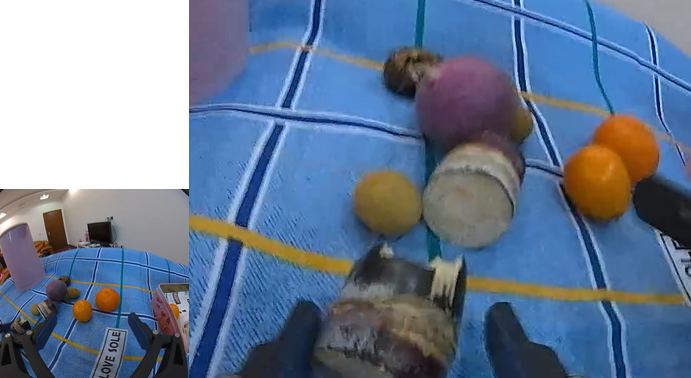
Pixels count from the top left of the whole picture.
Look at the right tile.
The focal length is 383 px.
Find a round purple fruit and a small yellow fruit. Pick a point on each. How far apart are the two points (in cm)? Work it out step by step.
Round purple fruit: pixel (465, 100), depth ≈ 15.2 cm
Small yellow fruit: pixel (388, 202), depth ≈ 14.0 cm
Offset in the image plane ≈ 5.3 cm
Depth offset = 15.2 - 14.0 = 1.2 cm
Straight-line distance = sqrt(offset in the image plane^2 + depth offset^2) = sqrt(5.3^2 + 1.2^2) = 5.4 cm
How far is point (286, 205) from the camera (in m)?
0.146
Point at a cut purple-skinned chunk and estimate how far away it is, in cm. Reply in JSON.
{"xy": [390, 344], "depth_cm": 8.8}
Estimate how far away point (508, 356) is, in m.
0.090
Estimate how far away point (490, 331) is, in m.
0.107
